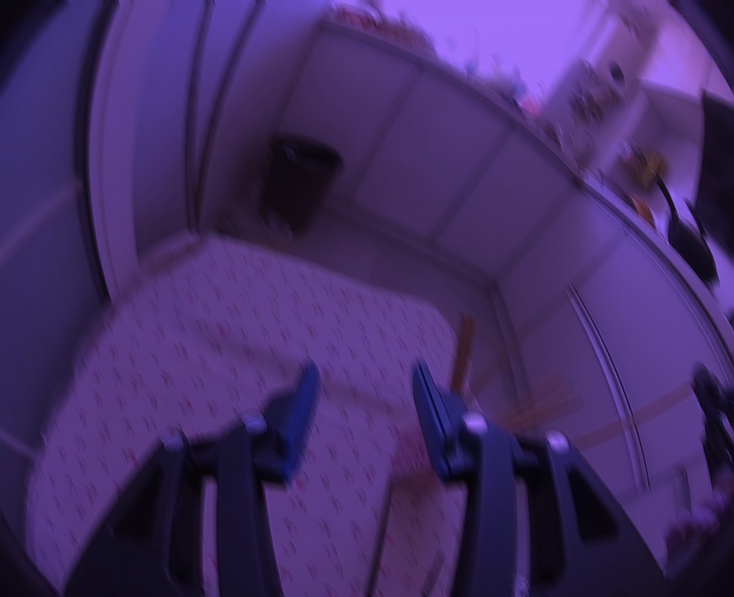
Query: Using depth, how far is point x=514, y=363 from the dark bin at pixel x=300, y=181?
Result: around 103.4 centimetres
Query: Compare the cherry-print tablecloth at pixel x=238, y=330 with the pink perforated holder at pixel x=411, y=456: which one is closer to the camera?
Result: the pink perforated holder
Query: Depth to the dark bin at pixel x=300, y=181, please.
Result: around 80.3 centimetres
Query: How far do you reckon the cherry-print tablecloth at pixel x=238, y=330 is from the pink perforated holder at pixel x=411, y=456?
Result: around 27.3 centimetres
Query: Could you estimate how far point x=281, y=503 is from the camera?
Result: around 23.7 centimetres
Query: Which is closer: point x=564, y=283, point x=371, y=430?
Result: point x=371, y=430
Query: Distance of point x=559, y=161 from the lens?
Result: around 86.3 centimetres
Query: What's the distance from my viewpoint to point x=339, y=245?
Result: around 106.8 centimetres
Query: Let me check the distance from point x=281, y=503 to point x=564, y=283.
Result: around 107.5 centimetres
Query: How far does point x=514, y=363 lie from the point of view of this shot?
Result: around 101.4 centimetres
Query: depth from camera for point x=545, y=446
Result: around 6.2 centimetres
